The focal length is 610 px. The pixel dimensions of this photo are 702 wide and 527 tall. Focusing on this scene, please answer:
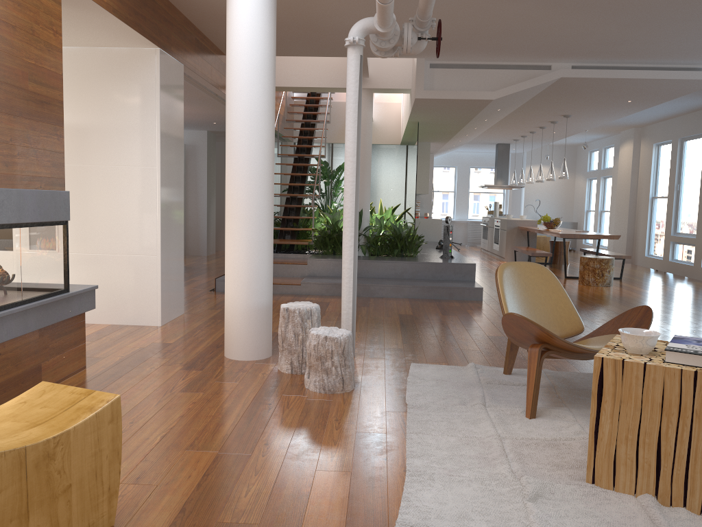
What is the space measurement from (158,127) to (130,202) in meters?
0.65

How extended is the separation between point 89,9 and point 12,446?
127 inches

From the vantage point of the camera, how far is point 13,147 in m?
2.99

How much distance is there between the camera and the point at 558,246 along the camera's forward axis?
1170 centimetres

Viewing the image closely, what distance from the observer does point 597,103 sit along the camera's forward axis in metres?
8.36

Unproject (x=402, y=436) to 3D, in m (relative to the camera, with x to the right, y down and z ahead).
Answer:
(0.24, 0.80, 2.82)

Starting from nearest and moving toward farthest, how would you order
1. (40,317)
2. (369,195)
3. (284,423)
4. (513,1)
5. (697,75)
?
(284,423), (40,317), (513,1), (697,75), (369,195)

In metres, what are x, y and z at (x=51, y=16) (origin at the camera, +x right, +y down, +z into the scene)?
(-1.62, -1.34, 3.29)

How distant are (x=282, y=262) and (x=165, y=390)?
4.27m

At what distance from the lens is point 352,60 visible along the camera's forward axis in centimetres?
403

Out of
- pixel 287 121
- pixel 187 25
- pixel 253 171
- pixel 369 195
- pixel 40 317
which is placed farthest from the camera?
pixel 287 121

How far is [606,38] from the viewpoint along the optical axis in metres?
5.84

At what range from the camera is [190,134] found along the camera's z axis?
11.4 meters

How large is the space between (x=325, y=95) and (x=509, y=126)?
12.3ft

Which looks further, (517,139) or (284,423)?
(517,139)

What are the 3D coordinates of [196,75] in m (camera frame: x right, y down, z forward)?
(-1.50, -1.83, 5.92)

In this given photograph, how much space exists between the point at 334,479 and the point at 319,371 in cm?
111

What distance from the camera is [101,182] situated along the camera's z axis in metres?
5.02

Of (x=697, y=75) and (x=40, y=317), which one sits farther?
(x=697, y=75)

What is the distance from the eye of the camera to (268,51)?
13.0 ft

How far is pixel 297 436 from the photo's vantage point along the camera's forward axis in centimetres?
279

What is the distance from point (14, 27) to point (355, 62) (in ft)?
6.52

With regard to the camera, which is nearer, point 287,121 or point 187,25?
point 187,25
